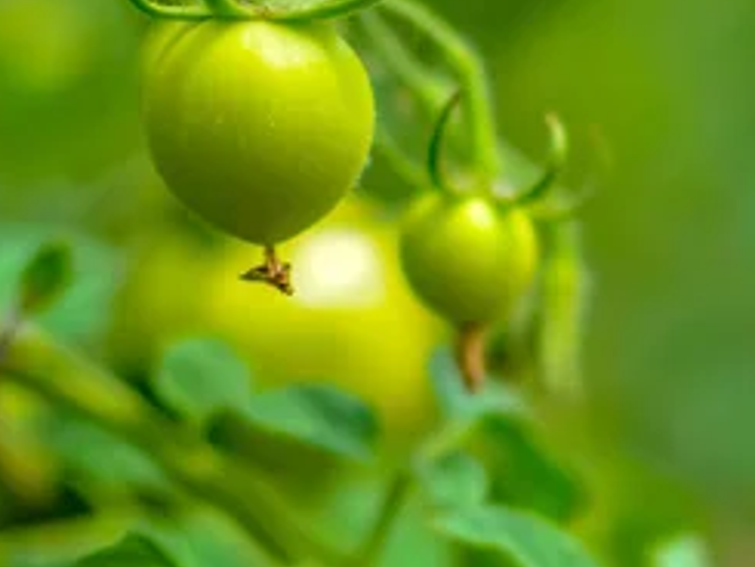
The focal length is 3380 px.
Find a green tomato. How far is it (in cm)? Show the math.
Position in the image: (257, 121)
Edge pixels: (146, 60), (355, 177)
Span in pixels = √((355 − 146)² + (177 − 60)²) = 240 px
Actual span ≈ 1.8 cm
Distance = focal length × actual span / span in pixels = 3380 × 1.8 / 240 = 25.4 cm
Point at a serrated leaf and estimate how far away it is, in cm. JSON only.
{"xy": [546, 562], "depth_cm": 28.5}
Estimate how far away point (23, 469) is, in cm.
33.4
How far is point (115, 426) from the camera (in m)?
0.32
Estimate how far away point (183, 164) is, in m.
0.26
